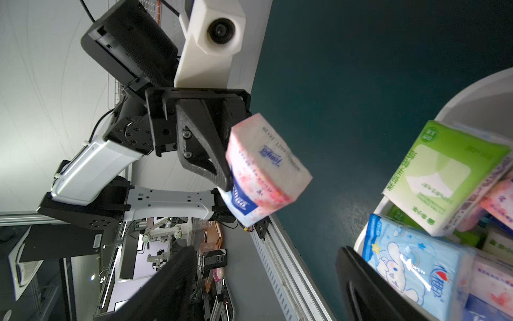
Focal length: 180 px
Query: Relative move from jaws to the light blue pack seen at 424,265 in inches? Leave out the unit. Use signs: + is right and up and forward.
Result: (5.0, -2.0, 1.3)
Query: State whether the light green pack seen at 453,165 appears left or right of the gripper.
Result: right
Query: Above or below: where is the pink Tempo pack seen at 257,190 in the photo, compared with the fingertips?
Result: Above
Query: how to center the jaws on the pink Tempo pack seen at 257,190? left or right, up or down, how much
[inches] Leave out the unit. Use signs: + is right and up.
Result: (-0.3, 1.1)
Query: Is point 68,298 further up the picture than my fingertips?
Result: Nope
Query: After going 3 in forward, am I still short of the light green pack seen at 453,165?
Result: Nope
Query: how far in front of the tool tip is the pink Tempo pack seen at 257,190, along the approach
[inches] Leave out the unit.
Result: 0.8
